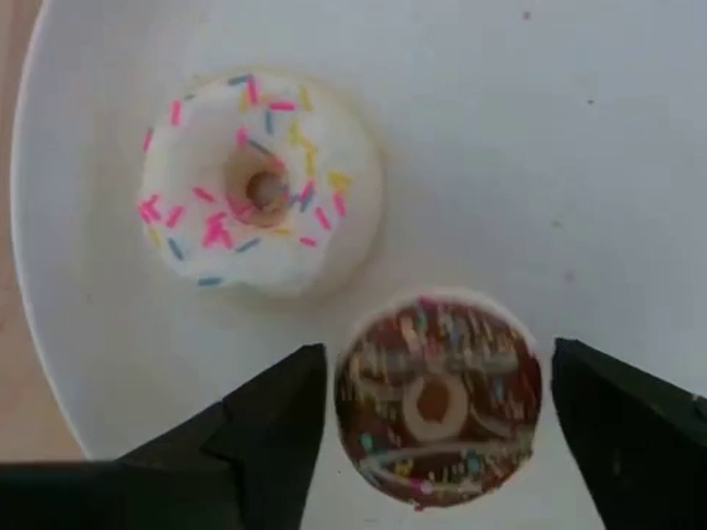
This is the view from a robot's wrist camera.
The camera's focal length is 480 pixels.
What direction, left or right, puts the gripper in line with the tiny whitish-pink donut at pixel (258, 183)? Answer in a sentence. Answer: To bring the tool in line with the tiny whitish-pink donut at pixel (258, 183), nudge it left.
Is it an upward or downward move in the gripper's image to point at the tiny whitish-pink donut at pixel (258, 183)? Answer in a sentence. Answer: To point straight at the tiny whitish-pink donut at pixel (258, 183), the robot's hand shifts in its camera picture up.
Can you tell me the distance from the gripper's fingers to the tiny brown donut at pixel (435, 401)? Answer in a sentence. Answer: The tiny brown donut at pixel (435, 401) sits 1.9 centimeters from the gripper's fingertips.
